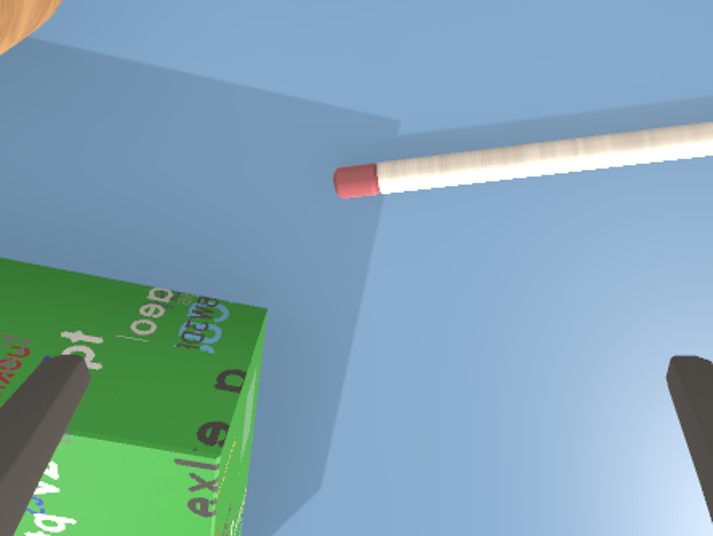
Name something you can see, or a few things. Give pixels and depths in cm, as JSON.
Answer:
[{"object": "box", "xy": [109, 483], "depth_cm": 18.3}, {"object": "pen", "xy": [563, 156], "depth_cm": 17.3}]

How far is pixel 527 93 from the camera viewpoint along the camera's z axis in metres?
0.173

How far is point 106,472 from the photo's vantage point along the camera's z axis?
18.0 centimetres

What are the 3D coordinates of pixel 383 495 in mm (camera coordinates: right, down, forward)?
(10, 83, 265)

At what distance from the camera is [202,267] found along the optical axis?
213mm

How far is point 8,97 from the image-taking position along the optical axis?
0.189 metres

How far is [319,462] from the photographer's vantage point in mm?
258

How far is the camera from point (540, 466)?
0.814 ft

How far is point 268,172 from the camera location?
0.193 metres

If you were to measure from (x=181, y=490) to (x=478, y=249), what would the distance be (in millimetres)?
98

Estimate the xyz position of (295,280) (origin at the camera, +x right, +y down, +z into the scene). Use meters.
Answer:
(-0.017, 0.004, 0.212)

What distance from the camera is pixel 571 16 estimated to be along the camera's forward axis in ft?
0.531

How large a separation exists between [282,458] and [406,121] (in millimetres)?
134
